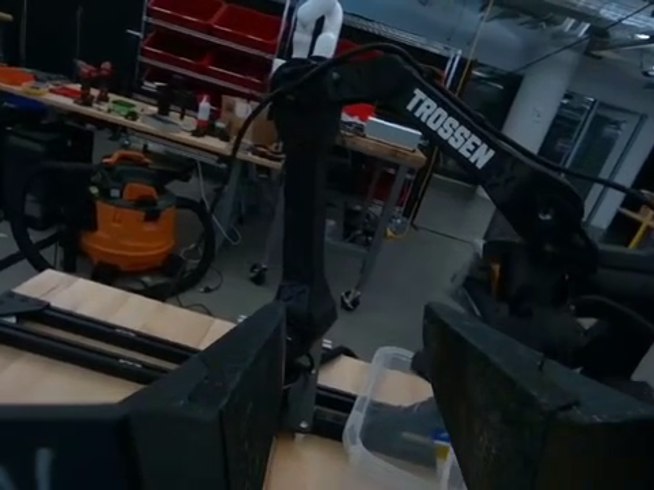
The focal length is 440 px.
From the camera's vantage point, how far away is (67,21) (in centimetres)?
351.4

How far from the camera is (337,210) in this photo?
11.468ft

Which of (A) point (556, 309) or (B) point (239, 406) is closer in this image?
(B) point (239, 406)

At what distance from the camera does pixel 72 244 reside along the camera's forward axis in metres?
2.21

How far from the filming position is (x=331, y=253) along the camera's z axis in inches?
129.43

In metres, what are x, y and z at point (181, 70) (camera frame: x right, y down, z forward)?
(-1.187, -1.432, 3.592)

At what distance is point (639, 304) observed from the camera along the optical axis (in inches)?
14.92

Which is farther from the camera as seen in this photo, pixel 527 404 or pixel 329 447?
pixel 329 447

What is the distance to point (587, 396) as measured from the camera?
0.06 meters

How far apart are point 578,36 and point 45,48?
507.2 centimetres

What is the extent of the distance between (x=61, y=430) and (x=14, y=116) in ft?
10.31

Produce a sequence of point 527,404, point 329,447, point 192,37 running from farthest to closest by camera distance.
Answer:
point 192,37, point 329,447, point 527,404

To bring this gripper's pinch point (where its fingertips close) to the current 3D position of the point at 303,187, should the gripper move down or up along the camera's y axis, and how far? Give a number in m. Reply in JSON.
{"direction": "up", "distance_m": 0.080}

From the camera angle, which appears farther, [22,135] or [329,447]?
[22,135]

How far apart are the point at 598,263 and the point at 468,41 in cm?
489.6

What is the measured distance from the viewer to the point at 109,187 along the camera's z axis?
2093mm

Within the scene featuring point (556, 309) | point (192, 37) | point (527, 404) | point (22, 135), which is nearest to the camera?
point (527, 404)

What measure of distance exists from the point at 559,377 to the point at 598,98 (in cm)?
570.0

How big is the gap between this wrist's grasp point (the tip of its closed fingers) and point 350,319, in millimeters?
2432

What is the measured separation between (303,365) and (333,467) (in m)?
0.12

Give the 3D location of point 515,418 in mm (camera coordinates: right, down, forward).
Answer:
(29, 26, 67)

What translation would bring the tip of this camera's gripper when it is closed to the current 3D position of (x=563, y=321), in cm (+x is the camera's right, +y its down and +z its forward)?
(18.9, 4.4, 26.0)

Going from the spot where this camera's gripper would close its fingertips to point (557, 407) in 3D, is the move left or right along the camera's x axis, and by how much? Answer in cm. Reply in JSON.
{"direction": "right", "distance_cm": 2.2}

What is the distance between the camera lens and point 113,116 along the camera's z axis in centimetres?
242.4

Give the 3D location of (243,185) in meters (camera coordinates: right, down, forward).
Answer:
(-0.603, -0.426, 3.171)

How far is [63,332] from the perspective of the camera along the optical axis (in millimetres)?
578

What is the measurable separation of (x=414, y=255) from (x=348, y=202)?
2.549 ft
